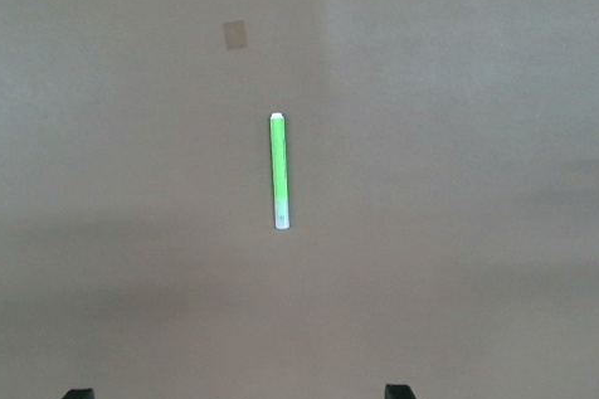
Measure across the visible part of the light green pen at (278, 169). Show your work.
Real span ≈ 13.3 cm
Edges: (276, 112), (282, 228)
Span in pixels = √((282 − 276)² + (228 − 112)²) = 116 px
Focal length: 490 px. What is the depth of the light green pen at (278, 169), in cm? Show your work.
Depth = focal length × real span ÷ span in pixels = 490 × 13.3 ÷ 116 = 56.2 cm
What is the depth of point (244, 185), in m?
0.570
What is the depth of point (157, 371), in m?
0.608
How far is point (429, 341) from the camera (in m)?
0.599
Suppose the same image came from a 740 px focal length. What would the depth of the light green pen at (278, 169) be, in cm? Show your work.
Depth = focal length × real span ÷ span in pixels = 740 × 13.3 ÷ 116 = 84.8 cm
